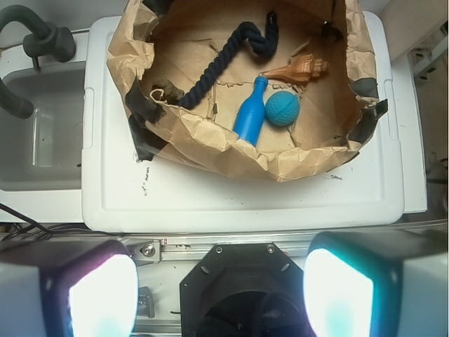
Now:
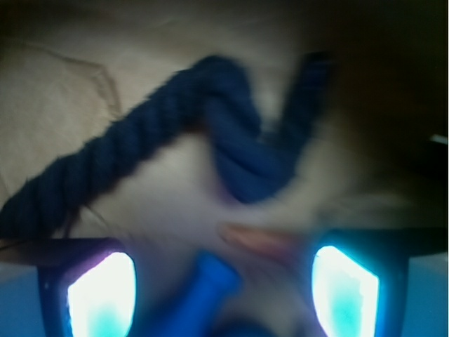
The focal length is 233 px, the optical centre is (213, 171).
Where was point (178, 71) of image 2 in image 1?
[234, 30]
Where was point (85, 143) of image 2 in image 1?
[213, 60]
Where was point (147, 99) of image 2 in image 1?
[227, 41]
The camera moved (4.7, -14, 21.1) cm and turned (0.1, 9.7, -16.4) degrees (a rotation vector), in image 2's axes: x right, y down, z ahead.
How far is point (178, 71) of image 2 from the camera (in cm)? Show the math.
Same point in image 1: (234, 30)
Lens distortion: too large to triangulate
Depth ~ 10.6 cm
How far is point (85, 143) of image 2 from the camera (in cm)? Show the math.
Same point in image 1: (213, 60)
Lens distortion: small
With the camera's turn undone = (213, 60) rotated by (-0.1, -9.7, 16.4) degrees = (205, 59)
Shift in x = 205 - 85 = 120 px
Pixels from centre = 205 - 213 = -8 px
Depth = (focal length * move right - pixels from centre * move ahead) / shift = (233 * 4.7 - (-8) * 21.1) / 120 = (1095.1 - (-168.8)) / 120 = 1263.9 / 120 = 10.5 cm
